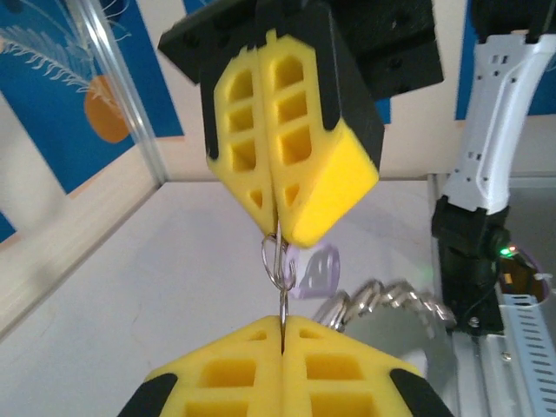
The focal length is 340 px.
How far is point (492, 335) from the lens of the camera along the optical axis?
436mm

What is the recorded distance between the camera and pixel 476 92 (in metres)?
0.386

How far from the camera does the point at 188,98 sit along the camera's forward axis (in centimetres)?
85.0

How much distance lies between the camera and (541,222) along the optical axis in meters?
0.582

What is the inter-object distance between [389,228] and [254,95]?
0.582 metres

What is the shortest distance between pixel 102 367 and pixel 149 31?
2.298ft

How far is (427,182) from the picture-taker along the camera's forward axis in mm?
742

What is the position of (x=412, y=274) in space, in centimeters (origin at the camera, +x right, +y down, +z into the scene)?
(21.4, 10.7, 54.5)

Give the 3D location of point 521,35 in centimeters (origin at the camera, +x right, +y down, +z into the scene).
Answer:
(24.0, -17.1, 33.4)

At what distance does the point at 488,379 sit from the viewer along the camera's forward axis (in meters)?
0.395

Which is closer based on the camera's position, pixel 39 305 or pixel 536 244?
pixel 536 244

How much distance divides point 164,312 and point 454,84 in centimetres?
67.7

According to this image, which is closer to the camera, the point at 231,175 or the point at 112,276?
the point at 231,175

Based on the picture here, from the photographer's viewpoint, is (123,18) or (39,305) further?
(123,18)

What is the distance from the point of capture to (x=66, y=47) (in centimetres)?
74.2

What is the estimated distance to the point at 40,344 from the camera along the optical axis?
1.890 ft
